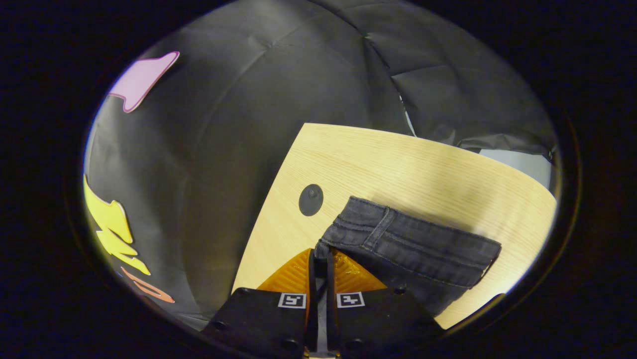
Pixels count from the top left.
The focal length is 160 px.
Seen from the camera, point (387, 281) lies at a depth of 10.3 centimeters.
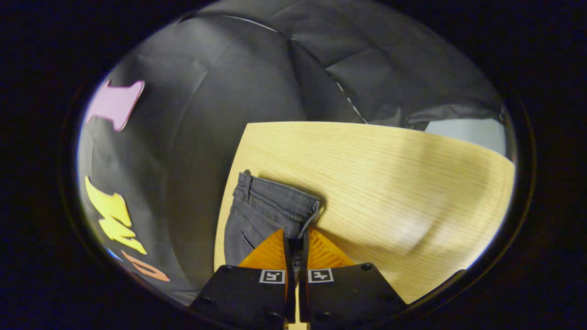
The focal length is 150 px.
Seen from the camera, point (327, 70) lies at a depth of 48.6 centimeters.
